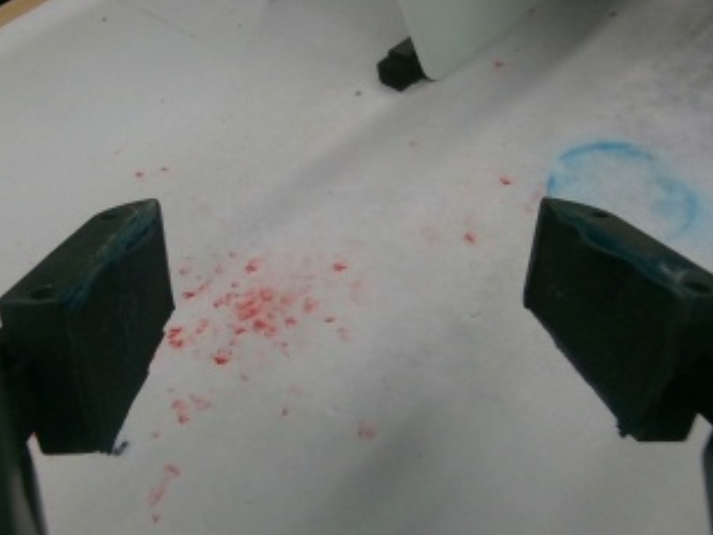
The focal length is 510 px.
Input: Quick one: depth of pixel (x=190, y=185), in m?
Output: about 0.214m
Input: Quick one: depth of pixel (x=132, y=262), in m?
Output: about 0.087m
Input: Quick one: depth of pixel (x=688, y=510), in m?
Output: about 0.123m
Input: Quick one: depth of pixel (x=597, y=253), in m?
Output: about 0.090m
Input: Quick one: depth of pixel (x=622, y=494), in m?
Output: about 0.127m
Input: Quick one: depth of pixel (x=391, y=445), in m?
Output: about 0.141m
